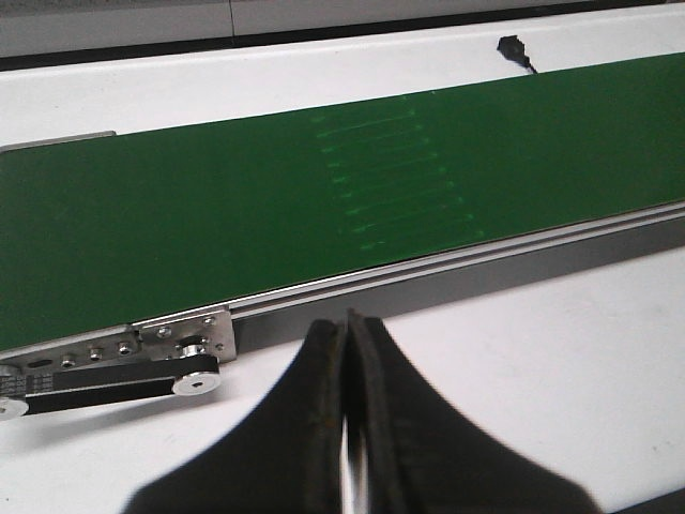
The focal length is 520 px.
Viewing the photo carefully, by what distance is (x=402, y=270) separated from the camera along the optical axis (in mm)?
324

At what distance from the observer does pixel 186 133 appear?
0.375 meters

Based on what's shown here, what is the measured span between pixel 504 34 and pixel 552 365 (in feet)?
1.290

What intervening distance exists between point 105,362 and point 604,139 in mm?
371

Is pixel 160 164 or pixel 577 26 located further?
pixel 577 26

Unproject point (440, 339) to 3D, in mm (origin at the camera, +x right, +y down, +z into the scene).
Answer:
(68, 74, 366)

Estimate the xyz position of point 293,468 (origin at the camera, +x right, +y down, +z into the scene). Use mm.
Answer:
(-6, 29, 64)

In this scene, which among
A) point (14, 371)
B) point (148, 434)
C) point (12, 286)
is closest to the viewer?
point (14, 371)

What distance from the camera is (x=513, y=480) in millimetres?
62

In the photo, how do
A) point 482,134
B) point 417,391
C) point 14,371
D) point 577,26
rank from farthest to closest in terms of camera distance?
point 577,26, point 482,134, point 14,371, point 417,391

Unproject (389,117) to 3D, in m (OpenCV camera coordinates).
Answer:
(0.035, -0.088, 0.398)

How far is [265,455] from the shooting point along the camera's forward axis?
0.221ft

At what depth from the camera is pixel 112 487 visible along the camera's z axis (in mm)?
301

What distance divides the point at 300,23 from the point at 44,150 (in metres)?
0.300

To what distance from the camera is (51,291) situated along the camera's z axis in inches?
11.59

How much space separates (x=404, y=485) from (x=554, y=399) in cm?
32.3

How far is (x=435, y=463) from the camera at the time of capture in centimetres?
6.5

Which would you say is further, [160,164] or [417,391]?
[160,164]

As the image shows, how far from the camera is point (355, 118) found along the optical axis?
0.395 m

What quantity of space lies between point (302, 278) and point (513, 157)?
0.181 m

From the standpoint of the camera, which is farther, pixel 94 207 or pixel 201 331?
pixel 94 207

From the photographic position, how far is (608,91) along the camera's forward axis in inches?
16.94
